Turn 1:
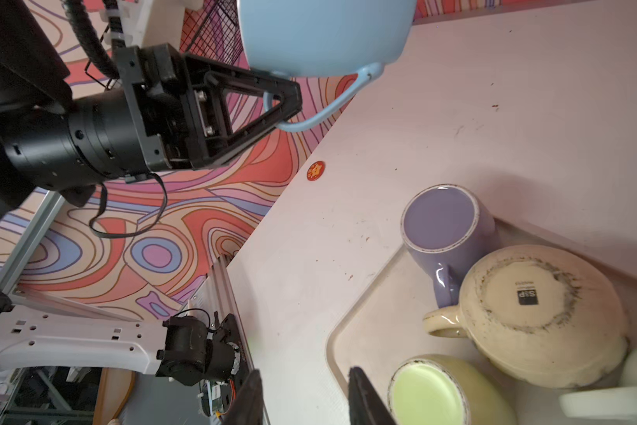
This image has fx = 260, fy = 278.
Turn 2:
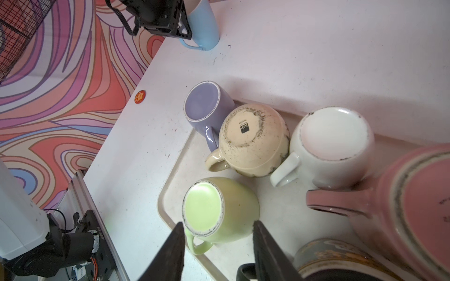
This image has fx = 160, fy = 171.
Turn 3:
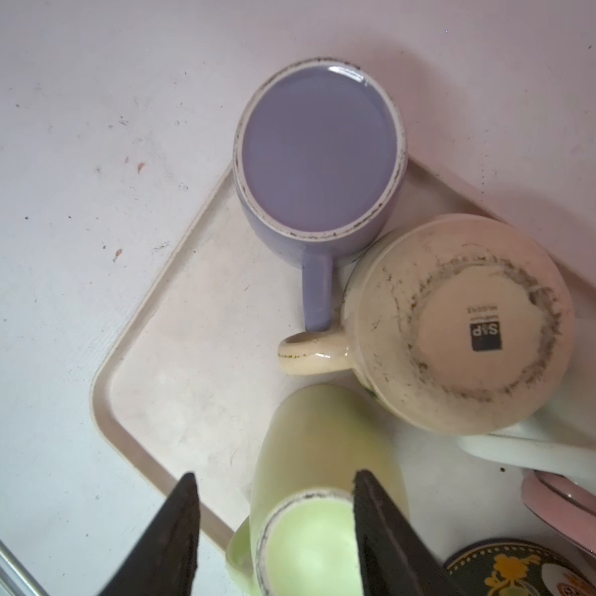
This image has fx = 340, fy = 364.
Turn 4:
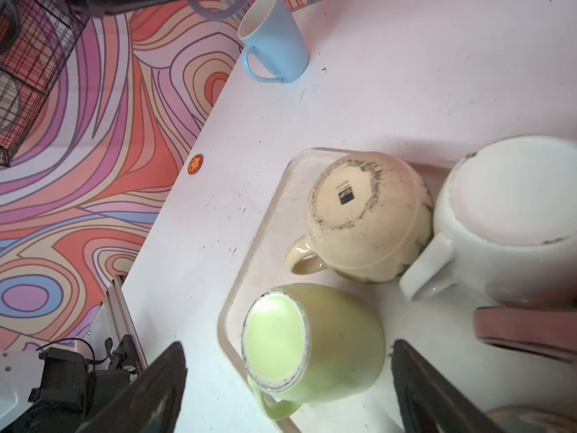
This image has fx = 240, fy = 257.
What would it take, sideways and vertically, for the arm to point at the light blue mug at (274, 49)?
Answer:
Relative to where the gripper currently aims, the light blue mug at (274, 49) lies 0.010 meters to the left and 0.134 meters up.
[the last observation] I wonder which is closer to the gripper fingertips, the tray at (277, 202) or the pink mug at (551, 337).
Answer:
Checking the tray at (277, 202) against the pink mug at (551, 337), the one nearer my gripper is the pink mug.
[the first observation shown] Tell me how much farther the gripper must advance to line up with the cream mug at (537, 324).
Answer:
The axial distance from the jaws to the cream mug at (537, 324) is 0.068 meters.
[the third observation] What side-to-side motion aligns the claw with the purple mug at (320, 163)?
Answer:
Relative to the jaws, the side-to-side position of the purple mug at (320, 163) is 0.024 meters to the right.
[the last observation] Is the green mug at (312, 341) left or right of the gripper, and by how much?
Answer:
Taken left-right from the claw, the green mug at (312, 341) is located 0.018 meters to the right.
